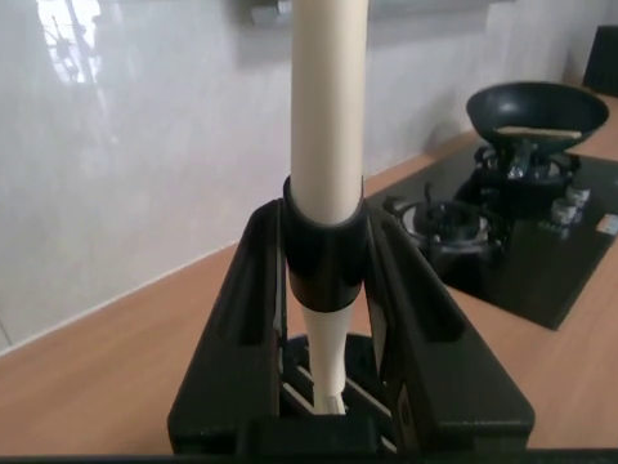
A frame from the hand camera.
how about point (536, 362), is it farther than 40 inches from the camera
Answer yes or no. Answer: no
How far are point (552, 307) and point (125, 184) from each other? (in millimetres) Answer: Looks like 586 millimetres.
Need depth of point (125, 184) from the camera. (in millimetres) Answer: 573 millimetres from the camera.
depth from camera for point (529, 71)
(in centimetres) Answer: Close to 131.0 centimetres.
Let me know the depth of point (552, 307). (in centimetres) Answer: 53.0 centimetres.
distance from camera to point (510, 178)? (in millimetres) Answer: Somewhere near 775 millimetres.
